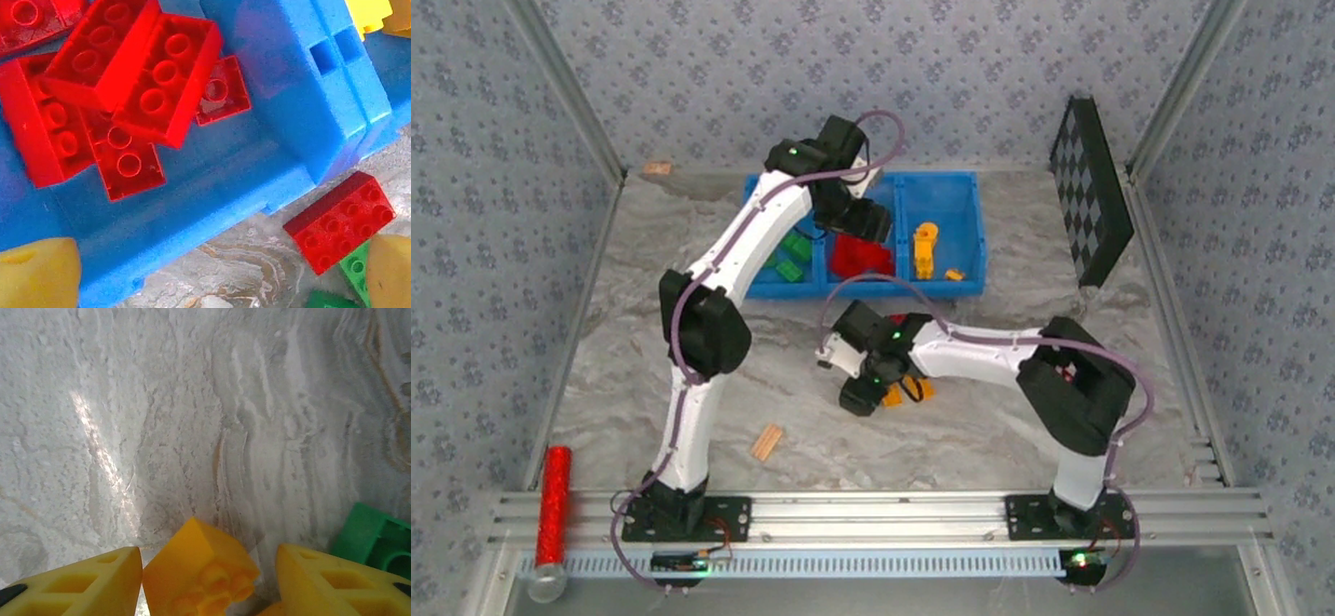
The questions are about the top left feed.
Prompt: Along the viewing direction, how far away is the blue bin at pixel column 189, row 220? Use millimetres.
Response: 210mm from the camera.

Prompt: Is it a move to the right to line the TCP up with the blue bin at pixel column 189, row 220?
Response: no

